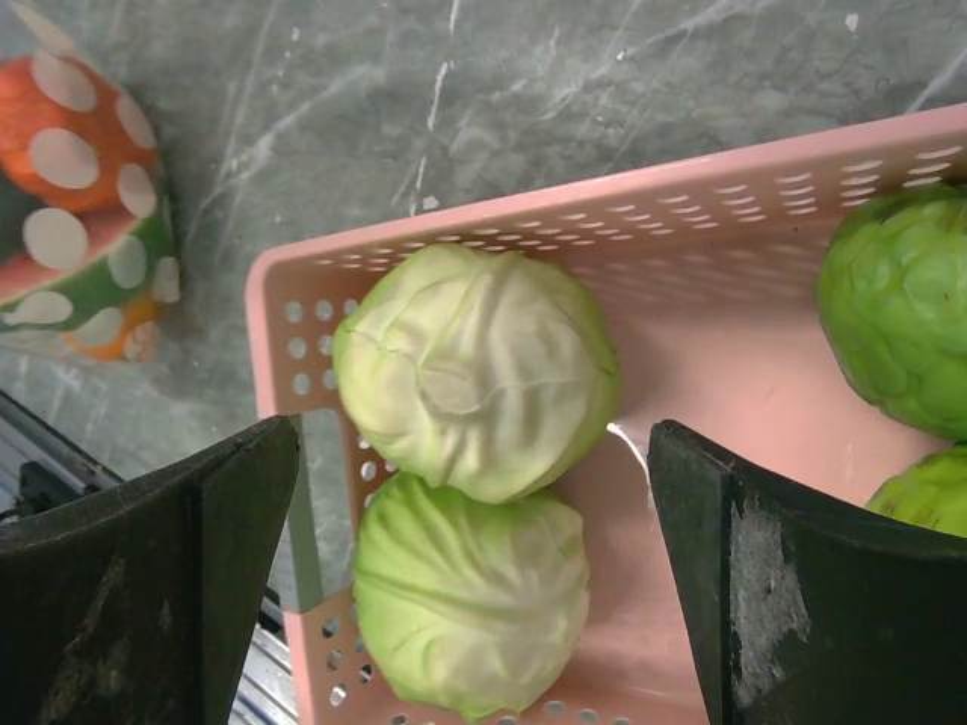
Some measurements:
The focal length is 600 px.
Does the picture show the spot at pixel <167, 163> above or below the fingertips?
above
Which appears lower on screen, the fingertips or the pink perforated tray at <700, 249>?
the fingertips
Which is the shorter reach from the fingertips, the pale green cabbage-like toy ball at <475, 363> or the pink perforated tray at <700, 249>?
the pale green cabbage-like toy ball
